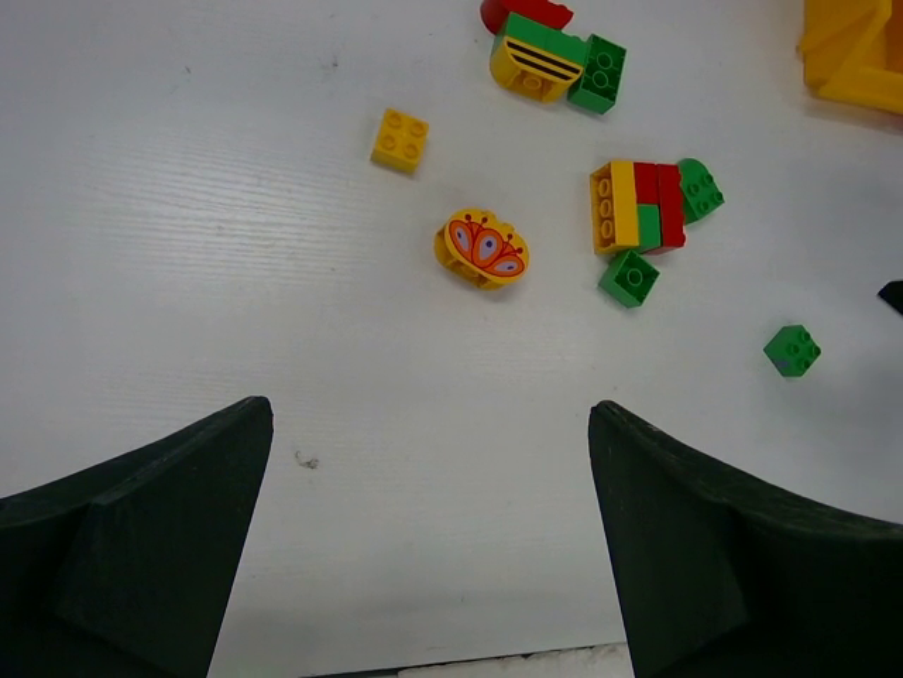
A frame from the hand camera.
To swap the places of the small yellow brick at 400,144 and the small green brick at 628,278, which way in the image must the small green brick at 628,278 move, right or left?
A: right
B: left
B
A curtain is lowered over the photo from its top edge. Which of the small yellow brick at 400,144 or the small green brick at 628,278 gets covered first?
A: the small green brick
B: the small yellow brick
B
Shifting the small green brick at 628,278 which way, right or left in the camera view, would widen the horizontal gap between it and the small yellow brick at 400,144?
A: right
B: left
A
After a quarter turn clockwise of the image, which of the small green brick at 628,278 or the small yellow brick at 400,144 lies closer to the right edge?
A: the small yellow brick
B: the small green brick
A
